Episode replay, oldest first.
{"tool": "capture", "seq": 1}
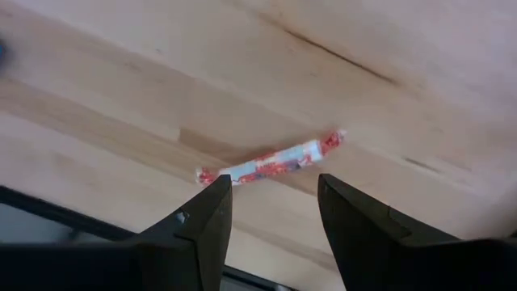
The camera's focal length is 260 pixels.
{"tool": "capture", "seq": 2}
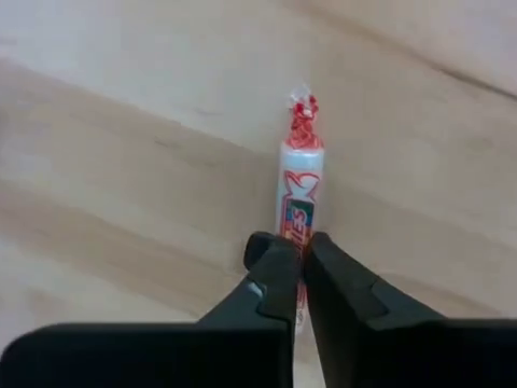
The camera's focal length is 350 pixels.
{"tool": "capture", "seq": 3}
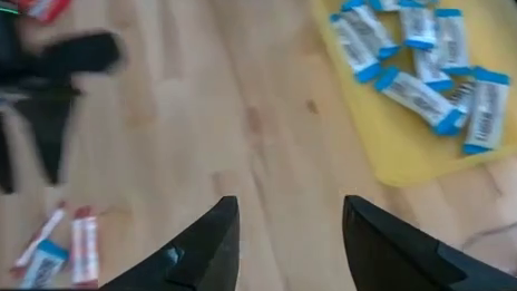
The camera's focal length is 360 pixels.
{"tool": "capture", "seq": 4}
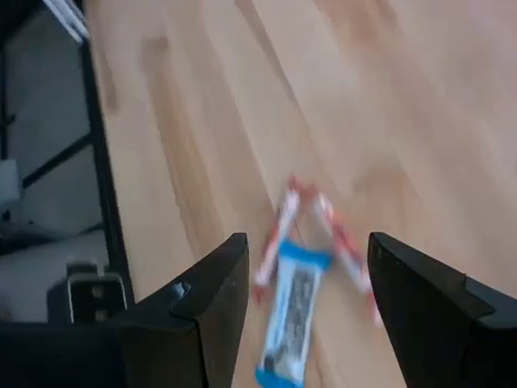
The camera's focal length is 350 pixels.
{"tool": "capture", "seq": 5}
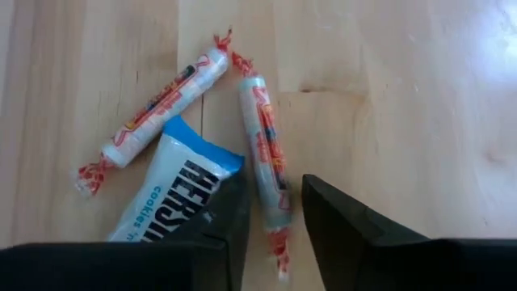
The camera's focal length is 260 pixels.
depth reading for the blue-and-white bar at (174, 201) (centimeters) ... 9.3
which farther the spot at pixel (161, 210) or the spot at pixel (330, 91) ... spot at pixel (330, 91)
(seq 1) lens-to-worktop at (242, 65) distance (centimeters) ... 13.2
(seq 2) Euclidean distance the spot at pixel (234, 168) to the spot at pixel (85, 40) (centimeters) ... 6.1
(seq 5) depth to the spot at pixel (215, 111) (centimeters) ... 11.5
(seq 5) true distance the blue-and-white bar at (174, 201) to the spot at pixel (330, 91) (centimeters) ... 8.2
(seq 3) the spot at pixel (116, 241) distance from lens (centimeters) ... 36.0
